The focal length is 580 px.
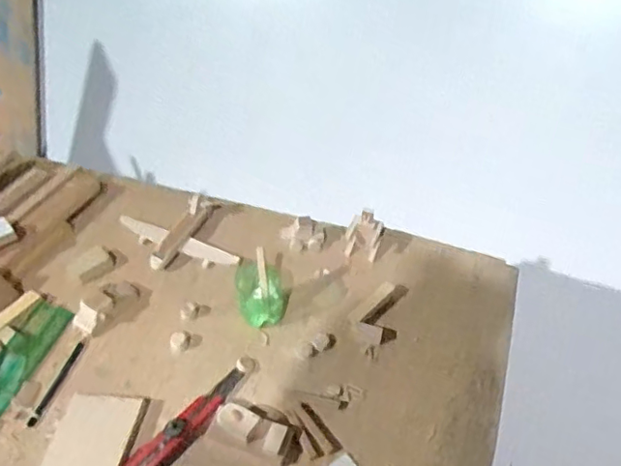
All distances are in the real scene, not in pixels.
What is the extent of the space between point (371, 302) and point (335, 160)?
67.0cm

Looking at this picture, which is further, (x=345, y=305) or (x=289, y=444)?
(x=345, y=305)

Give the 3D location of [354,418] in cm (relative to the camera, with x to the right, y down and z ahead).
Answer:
(5.0, 21.2, 65.9)

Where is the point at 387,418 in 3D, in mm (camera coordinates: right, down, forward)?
(88, 212, 660)

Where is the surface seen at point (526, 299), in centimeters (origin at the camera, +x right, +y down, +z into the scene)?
(41.2, 12.6, 109.4)

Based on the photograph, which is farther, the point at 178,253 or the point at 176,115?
the point at 176,115

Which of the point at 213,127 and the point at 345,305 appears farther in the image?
the point at 213,127

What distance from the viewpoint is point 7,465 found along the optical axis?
64.1 centimetres

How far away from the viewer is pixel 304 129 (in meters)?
1.36

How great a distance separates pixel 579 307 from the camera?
3.610 ft

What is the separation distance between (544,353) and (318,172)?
2.083 ft

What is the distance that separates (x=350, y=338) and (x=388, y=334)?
1.92 inches

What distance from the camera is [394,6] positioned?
1.21m

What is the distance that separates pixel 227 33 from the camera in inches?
49.81

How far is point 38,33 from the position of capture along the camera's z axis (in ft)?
4.09

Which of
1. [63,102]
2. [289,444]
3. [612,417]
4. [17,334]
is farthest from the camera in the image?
[63,102]

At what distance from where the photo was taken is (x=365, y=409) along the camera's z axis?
66.7 centimetres

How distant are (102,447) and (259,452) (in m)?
0.17

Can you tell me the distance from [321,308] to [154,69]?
0.78 m

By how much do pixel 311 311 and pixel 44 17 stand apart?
0.91 m

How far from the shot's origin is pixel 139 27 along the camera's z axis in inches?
49.33

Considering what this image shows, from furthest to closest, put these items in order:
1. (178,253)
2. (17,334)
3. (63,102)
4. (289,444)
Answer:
(63,102) > (178,253) > (17,334) > (289,444)

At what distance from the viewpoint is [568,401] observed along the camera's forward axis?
1.16m
